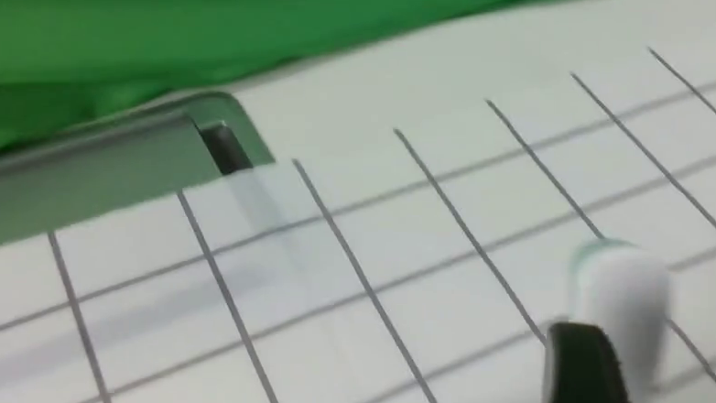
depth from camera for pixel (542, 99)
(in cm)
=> around 36.7 cm
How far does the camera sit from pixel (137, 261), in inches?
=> around 12.1 in
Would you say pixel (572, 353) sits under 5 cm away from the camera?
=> no
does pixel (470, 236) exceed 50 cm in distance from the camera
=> no
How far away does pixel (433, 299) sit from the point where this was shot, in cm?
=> around 29.8 cm
